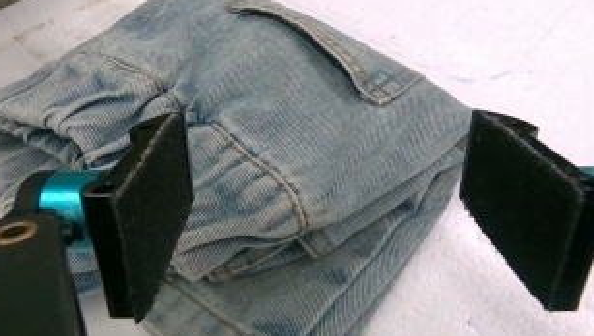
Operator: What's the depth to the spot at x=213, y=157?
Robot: About 15.8 centimetres
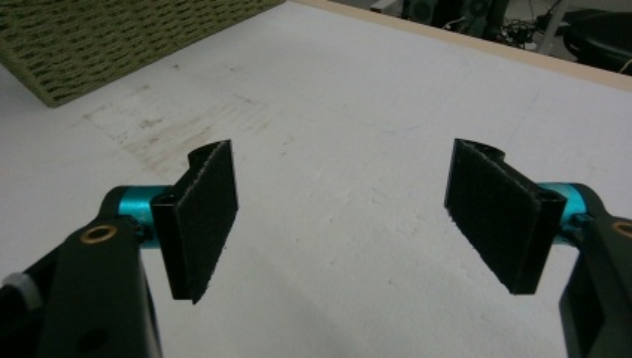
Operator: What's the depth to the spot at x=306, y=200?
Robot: About 24.6 centimetres
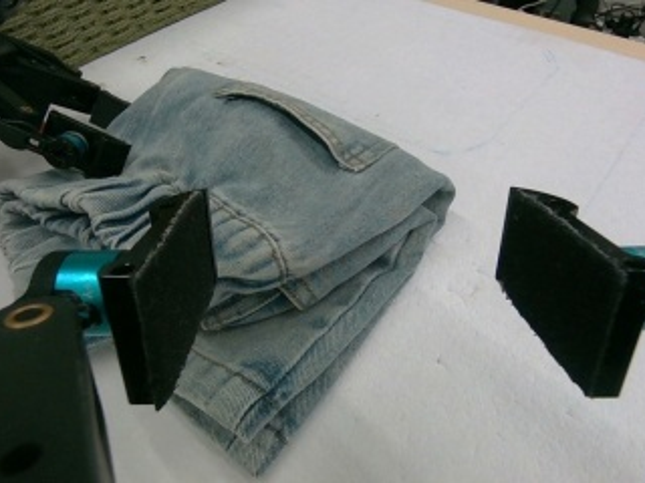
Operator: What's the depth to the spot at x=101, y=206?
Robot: About 18.7 centimetres
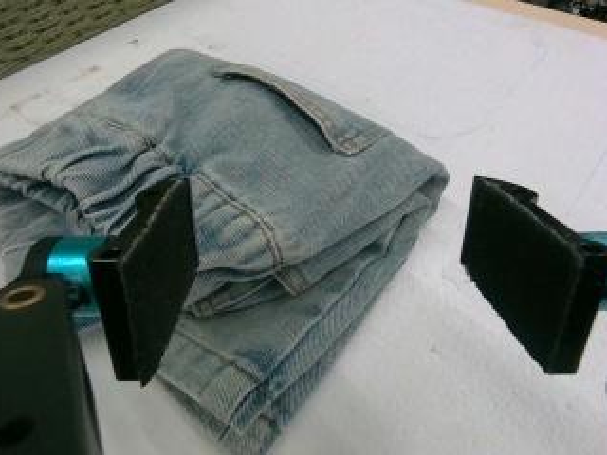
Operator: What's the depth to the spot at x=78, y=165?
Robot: About 17.6 centimetres
